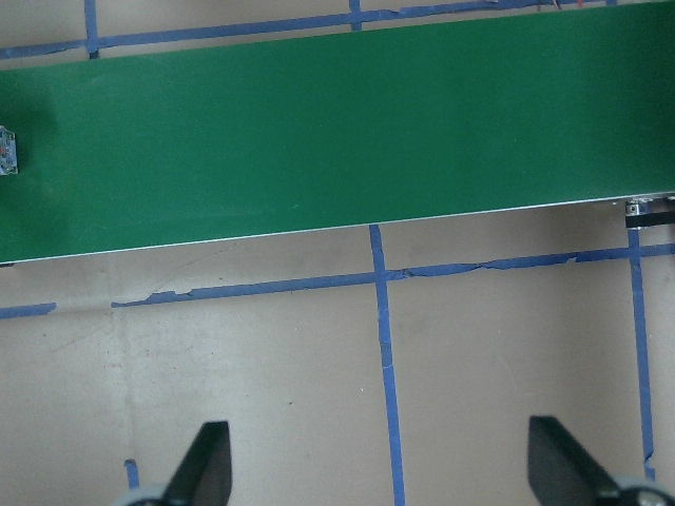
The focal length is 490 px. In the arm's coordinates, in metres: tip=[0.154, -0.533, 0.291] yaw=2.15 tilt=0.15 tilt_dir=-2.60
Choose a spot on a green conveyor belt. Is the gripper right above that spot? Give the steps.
Green conveyor belt: at (448, 118)
Where the gripper would land: (353, 328)
Offset right in the picture ≈ 0.077 m
Offset up in the picture ≈ 0.169 m
Picture right, in the arm's axes = (cos(yaw), sin(yaw)) = (cos(2.15), sin(2.15)) = (-0.547, 0.837)
Picture up, in the arm's axes = (-sin(yaw), cos(yaw)) = (-0.837, -0.547)
Move = offset right × picture right + offset up × picture up = 0.077 × (-0.547, 0.837) + 0.169 × (-0.837, -0.547) = (-0.184, -0.028) m
Goal = tip + move = (0.154, -0.533) + (-0.184, -0.028) = (-0.030, -0.561) m
Length of the move = √((-0.184)² + (-0.028)²) = 0.186 m
Lined up (within 0.02 m)? 0.186 ≥ 0.02, so no
